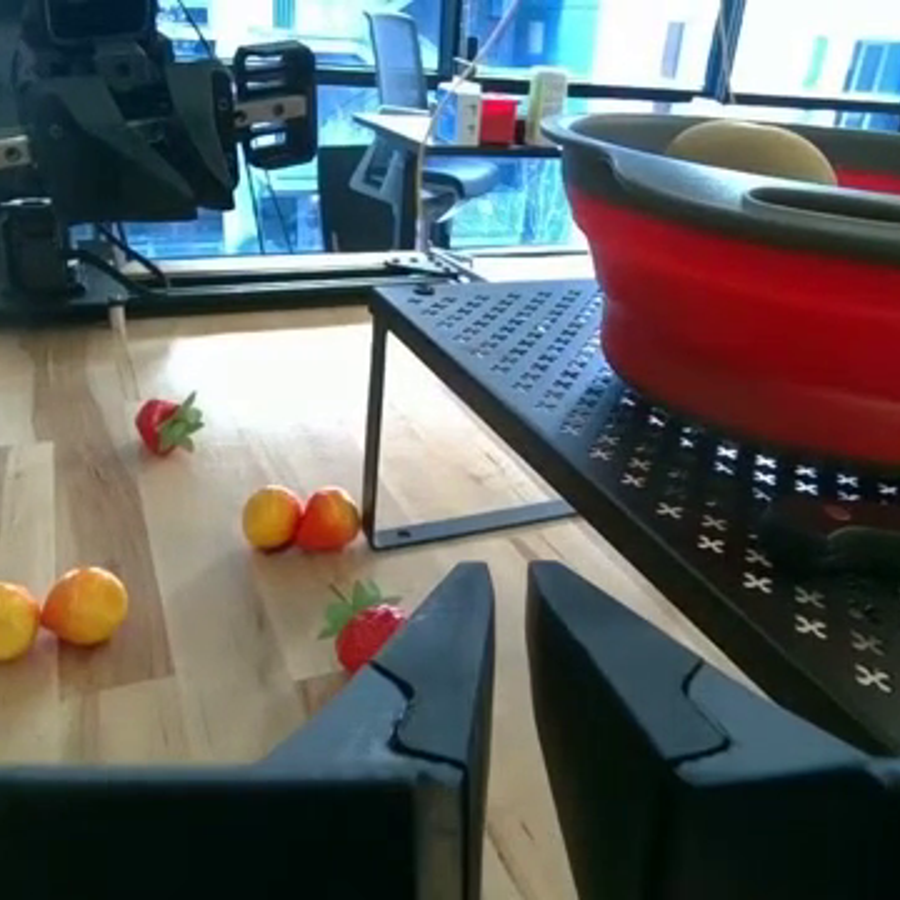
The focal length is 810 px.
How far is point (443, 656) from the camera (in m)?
0.076
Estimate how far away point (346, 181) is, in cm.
347.1
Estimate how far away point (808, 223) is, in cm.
16.6
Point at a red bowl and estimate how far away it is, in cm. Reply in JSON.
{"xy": [873, 321], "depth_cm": 18.2}
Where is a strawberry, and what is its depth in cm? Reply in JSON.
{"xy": [168, 421], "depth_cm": 49.8}
